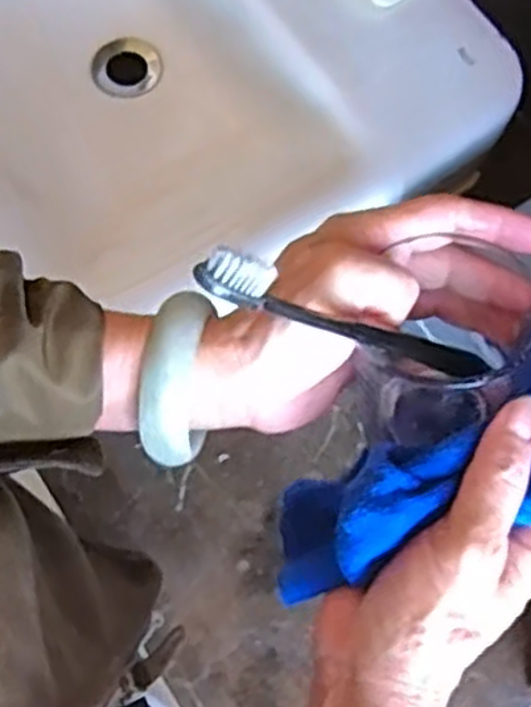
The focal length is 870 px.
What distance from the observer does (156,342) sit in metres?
0.330

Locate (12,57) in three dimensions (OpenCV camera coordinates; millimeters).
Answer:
(-252, -293, 848)

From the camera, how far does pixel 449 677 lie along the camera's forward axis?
306 mm

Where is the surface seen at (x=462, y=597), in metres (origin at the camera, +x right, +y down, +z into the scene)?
(0.067, 0.084, 0.302)

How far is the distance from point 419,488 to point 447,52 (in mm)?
403

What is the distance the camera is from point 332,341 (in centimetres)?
32.7

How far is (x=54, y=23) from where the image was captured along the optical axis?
831 millimetres

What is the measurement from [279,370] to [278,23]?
41.8cm

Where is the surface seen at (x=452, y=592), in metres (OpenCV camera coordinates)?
(0.063, 0.082, 0.300)

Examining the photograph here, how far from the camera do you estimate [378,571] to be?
12.63 inches

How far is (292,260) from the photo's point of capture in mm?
327

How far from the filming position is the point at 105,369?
0.336 m

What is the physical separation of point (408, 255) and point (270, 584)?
12.44 inches

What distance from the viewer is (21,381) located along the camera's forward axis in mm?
329

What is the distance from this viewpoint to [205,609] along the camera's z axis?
1.936ft
